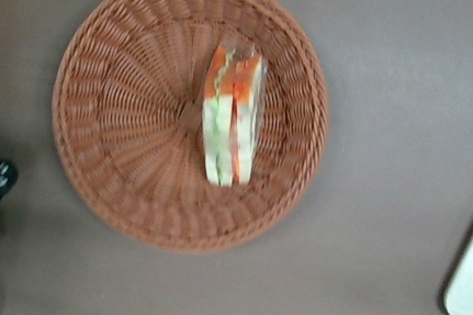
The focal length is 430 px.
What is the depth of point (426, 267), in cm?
55.8
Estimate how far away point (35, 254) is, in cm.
53.8
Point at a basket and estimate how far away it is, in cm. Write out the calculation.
Location: (128, 97)
Edge pixels: (53, 111), (326, 111)
Size in the image = 326 - 53 = 273 px
Actual size ~ 29.1 cm
Distance = focal length * actual size / size in the image = 430 * 29.1 / 273 = 45.8 cm
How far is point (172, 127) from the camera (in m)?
0.49
